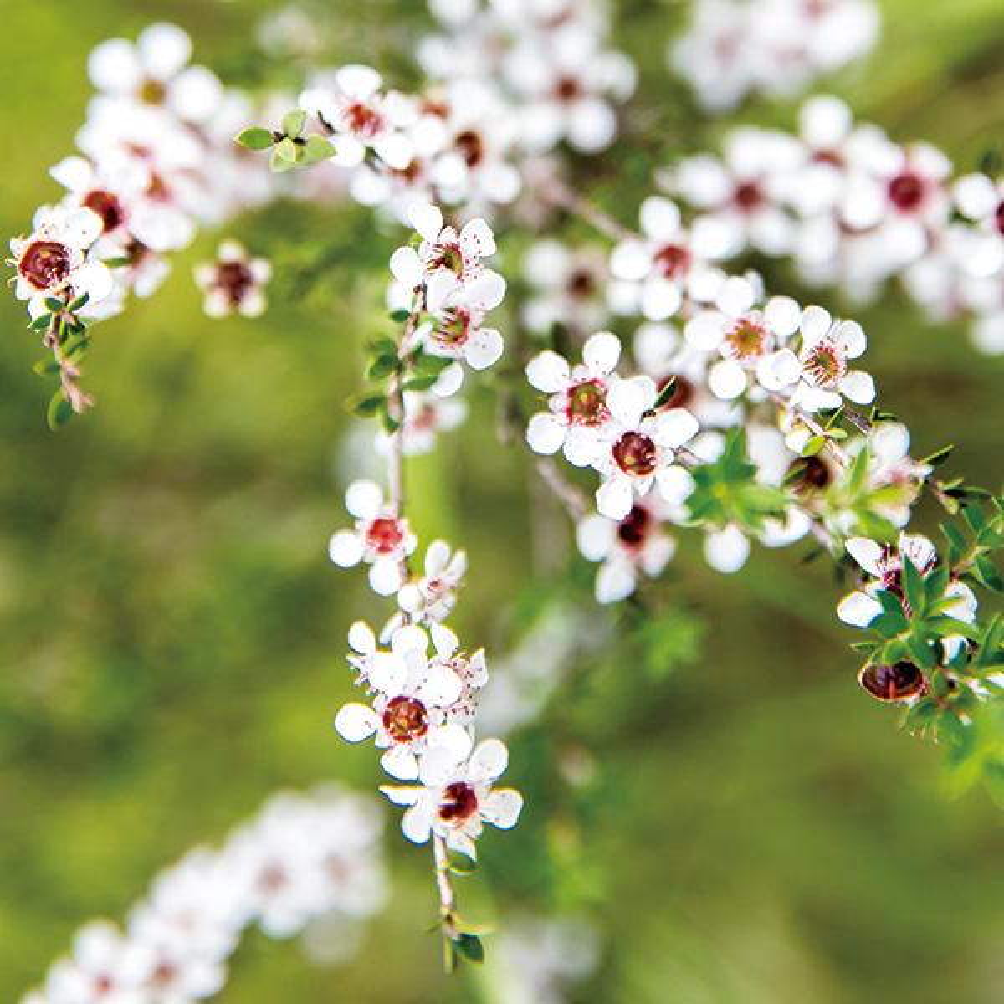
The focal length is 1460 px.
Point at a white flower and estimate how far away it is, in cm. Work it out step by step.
Position in the image: (459, 797)
Endpoints: (402, 820), (507, 765)
Size in pixels = sqrt((507 - 402)**2 + (820 - 765)**2) = 119 px
Physical size ~ 1.2 cm
Distance from the camera = focal length * physical size / size in pixels = 1460 * 1.2 / 119 = 14.7 cm
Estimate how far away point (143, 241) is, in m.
0.162
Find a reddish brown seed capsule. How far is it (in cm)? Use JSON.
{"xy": [894, 681], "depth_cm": 14.6}
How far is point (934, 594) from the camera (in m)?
0.139
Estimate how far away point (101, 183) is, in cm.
16.1
